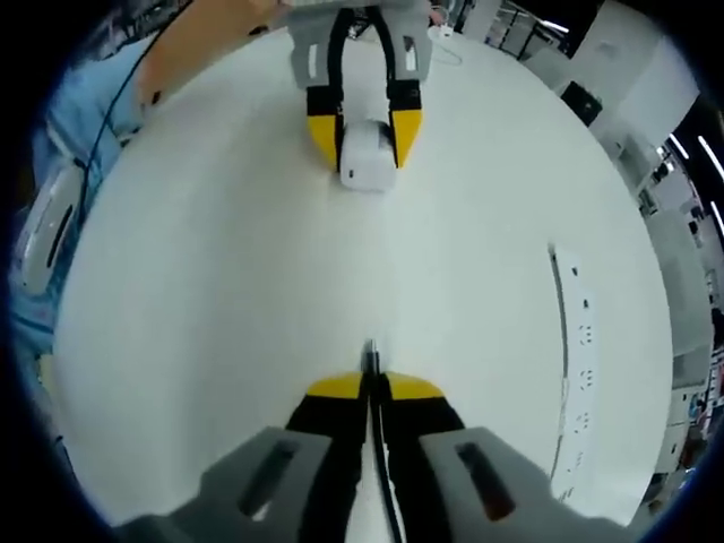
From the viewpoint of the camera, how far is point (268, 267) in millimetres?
168

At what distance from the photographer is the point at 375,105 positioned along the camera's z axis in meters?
0.29

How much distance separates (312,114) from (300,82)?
29mm

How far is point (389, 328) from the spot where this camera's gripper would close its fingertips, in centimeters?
5.1

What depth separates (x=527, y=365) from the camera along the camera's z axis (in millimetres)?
195

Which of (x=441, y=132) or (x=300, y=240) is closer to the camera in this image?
(x=300, y=240)

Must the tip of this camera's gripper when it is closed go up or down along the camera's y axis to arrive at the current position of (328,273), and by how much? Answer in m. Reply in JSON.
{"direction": "up", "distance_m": 0.055}

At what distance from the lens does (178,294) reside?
0.14 metres

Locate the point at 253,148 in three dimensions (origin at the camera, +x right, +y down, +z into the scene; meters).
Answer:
(-0.124, -0.131, 0.205)

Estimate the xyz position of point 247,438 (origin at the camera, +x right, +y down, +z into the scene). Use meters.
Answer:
(-0.086, 0.115, 0.119)

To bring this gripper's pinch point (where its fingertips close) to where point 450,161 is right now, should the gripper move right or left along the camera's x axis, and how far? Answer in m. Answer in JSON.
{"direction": "right", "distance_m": 0.091}

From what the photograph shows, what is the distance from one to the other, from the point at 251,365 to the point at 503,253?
26.5 centimetres

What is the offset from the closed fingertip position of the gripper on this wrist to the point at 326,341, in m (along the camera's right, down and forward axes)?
(-0.043, -0.008, 0.033)

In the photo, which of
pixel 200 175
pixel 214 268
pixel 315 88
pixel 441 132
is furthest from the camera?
pixel 441 132

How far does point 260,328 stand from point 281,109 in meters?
0.27

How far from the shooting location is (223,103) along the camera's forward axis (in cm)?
22.4

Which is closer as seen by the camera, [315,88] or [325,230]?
[315,88]

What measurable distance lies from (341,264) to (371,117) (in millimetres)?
221

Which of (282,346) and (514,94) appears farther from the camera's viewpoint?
(514,94)

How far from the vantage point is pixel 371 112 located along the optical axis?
0.28 metres

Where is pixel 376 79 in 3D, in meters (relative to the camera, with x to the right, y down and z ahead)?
(0.008, -0.352, 0.329)

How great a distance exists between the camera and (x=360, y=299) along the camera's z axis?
0.18 metres

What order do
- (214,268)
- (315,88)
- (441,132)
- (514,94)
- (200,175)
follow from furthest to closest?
(514,94), (441,132), (200,175), (214,268), (315,88)

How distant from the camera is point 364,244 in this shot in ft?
0.64

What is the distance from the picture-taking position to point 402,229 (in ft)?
0.70

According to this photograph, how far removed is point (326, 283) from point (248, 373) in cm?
8.9

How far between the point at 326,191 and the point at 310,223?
0.04 m
